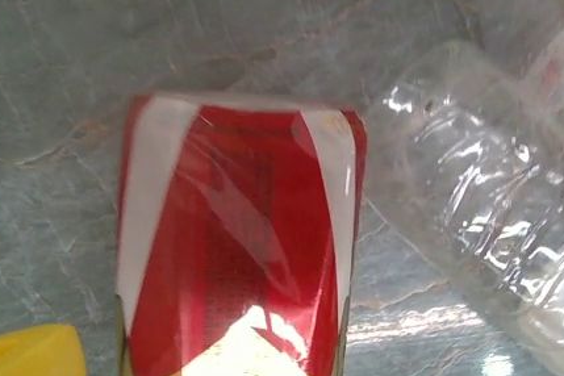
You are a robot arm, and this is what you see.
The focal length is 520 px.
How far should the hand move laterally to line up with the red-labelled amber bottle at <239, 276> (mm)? left 24 millimeters
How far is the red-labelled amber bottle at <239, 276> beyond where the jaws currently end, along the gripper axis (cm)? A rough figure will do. 3 centimeters
